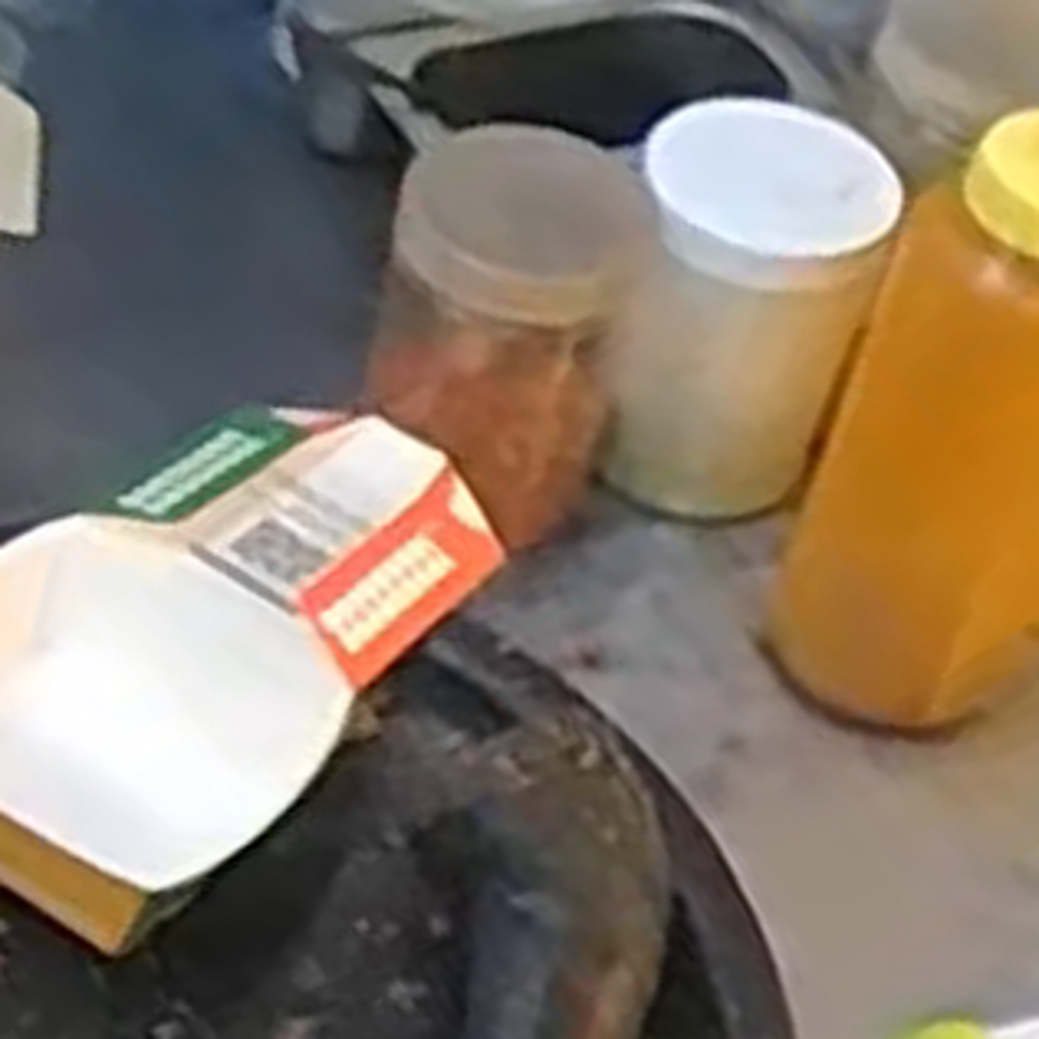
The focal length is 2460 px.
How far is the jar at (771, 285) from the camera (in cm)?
88.8
